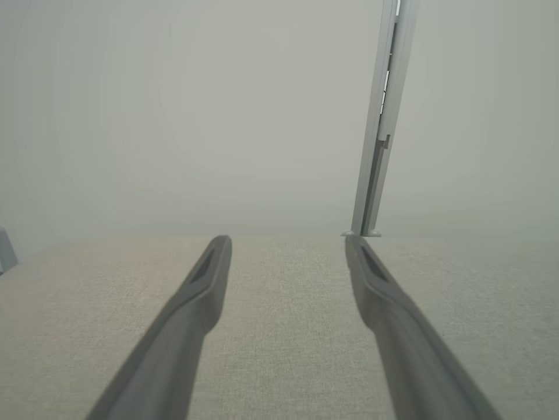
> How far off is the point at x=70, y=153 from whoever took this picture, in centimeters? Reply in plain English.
From the viewpoint of this photo, the point at x=70, y=153 is 71.2 centimeters away.
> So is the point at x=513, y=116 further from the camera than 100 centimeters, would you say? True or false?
false
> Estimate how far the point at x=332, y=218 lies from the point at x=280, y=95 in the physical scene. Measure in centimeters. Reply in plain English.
A straight line from the point at x=280, y=95 to the point at x=332, y=218 would be 34.0 centimeters long.
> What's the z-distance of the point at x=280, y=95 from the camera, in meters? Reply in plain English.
Seen from the camera, the point at x=280, y=95 lies at a depth of 0.668 meters.
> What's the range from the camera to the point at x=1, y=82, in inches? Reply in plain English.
The camera sees the point at x=1, y=82 at a depth of 25.4 inches.
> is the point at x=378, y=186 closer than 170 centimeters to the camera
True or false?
true
